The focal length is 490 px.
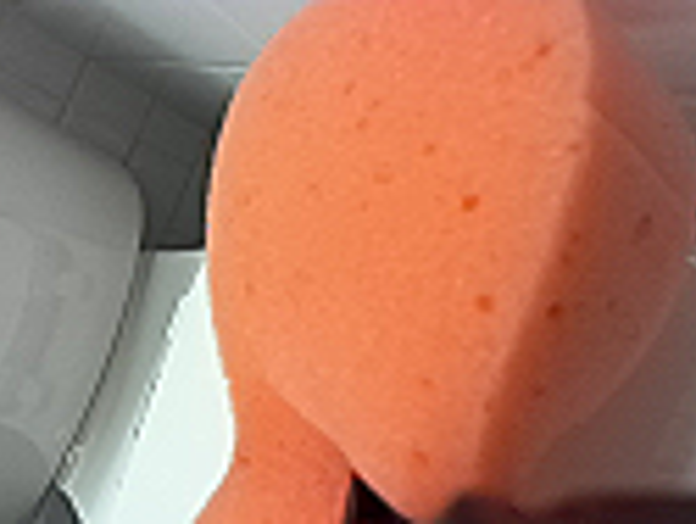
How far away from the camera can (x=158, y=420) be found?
273 millimetres

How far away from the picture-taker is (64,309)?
350mm

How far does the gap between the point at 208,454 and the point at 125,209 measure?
221 millimetres

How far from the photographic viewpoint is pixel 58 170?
34.9 centimetres

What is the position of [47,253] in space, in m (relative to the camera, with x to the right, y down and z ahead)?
(-0.221, -0.006, 0.342)

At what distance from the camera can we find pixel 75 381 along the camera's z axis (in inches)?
14.26

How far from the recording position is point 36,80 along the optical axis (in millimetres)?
427

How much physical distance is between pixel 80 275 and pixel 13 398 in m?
0.103

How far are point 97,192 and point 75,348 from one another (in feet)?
0.399

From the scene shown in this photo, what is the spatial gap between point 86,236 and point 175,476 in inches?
7.84

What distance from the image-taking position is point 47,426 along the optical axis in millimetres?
359

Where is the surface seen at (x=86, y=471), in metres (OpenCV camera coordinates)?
(-0.208, 0.166, 0.369)

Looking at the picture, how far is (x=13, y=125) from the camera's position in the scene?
0.333 m

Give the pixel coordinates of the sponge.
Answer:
[448, 253]

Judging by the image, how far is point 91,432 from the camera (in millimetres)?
374
